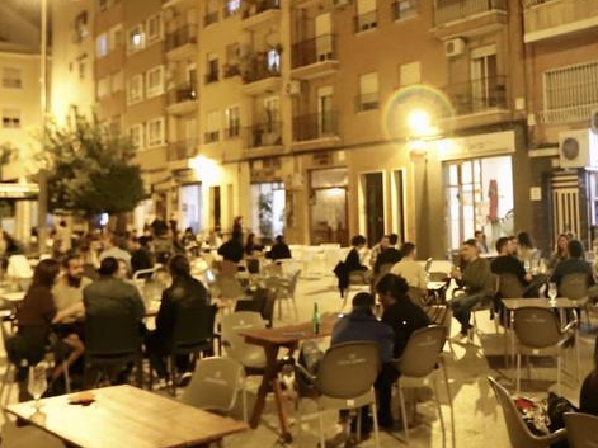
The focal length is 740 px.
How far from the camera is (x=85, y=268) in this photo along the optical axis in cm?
1175

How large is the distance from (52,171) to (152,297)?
530 inches

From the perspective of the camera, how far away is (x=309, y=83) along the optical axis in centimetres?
2646

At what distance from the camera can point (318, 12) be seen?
25987mm

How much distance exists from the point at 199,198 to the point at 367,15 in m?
12.9

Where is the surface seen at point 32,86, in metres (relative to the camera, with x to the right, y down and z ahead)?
(-15.34, -8.23, 47.47)

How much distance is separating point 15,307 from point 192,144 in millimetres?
25040

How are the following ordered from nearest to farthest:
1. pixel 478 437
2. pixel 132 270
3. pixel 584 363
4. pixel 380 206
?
pixel 478 437
pixel 584 363
pixel 132 270
pixel 380 206

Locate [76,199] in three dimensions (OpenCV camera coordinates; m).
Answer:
(-6.62, -0.80, 24.60)

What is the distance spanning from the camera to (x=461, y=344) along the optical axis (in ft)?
31.9

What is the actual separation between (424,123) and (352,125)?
3.56 metres

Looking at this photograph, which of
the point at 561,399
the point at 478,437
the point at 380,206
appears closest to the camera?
the point at 561,399

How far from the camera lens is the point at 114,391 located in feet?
16.2

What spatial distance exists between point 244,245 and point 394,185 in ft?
20.5

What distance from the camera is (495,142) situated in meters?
18.9

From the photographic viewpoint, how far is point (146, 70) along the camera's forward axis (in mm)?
37113

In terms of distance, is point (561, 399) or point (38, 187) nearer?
point (561, 399)

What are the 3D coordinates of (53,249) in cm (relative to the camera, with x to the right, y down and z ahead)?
(-614, 60, 2084)

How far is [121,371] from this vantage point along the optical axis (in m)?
7.56

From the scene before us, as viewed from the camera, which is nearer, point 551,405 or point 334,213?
point 551,405

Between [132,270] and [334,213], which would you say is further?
[334,213]

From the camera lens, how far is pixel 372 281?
1114 cm

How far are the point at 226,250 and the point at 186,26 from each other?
22947 mm
